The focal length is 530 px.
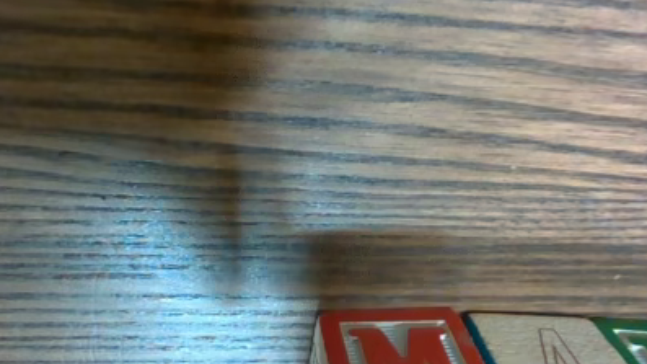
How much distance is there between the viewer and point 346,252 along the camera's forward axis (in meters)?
0.102

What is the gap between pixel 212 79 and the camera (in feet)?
0.260

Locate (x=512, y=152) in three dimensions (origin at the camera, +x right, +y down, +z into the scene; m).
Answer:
(0.033, -0.005, 0.097)

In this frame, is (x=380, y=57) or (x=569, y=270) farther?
(x=569, y=270)

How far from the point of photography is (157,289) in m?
0.098

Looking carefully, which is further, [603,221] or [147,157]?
[603,221]

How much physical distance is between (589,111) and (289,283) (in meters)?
0.061

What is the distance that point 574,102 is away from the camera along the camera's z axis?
0.094 meters

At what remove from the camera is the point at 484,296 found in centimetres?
11.5

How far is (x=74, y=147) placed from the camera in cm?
8.0

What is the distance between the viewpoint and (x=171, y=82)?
0.078m

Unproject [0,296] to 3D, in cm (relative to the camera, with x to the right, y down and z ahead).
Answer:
(-6.1, 2.1, 9.2)

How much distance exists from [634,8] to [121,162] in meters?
0.083

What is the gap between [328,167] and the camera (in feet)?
0.299

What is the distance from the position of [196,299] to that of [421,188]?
0.048m

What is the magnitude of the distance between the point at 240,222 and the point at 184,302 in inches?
0.86

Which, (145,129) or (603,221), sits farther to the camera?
(603,221)

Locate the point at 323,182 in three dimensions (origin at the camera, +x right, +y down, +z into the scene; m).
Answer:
(0.000, 0.000, 0.093)

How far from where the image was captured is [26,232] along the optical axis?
8.6 centimetres

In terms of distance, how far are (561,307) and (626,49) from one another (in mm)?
58

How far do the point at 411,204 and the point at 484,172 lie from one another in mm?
14
